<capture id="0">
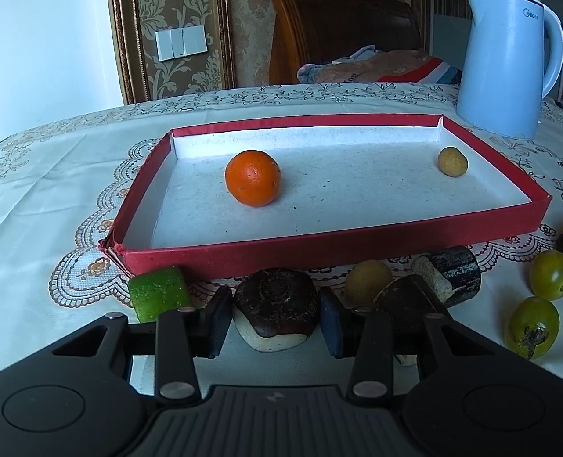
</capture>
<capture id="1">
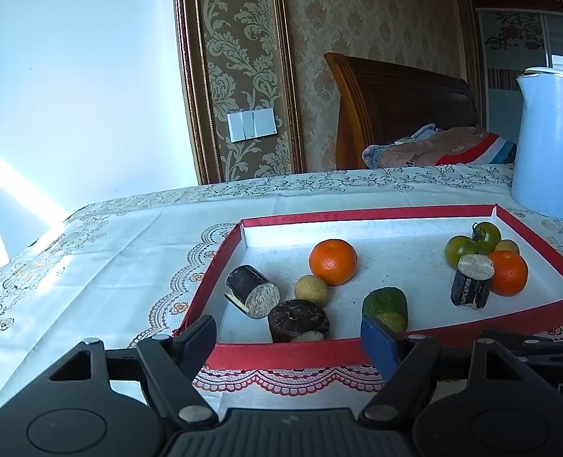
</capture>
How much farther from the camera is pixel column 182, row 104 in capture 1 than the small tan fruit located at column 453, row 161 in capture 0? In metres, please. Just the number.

0.530

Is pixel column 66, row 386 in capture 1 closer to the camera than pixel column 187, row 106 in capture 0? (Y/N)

Y

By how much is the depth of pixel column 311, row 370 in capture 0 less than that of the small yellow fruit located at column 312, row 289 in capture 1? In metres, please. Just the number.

0.096

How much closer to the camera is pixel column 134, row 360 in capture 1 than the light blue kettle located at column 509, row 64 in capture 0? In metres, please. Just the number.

0.269

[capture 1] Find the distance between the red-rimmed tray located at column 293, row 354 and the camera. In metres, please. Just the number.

0.181

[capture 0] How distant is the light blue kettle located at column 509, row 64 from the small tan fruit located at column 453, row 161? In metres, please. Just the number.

0.258

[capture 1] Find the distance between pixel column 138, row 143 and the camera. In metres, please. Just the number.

0.802

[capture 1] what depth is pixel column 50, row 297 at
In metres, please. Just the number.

0.302

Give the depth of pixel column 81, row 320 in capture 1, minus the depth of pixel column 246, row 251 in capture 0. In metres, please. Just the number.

0.083

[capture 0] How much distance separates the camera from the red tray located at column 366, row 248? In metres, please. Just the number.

0.190

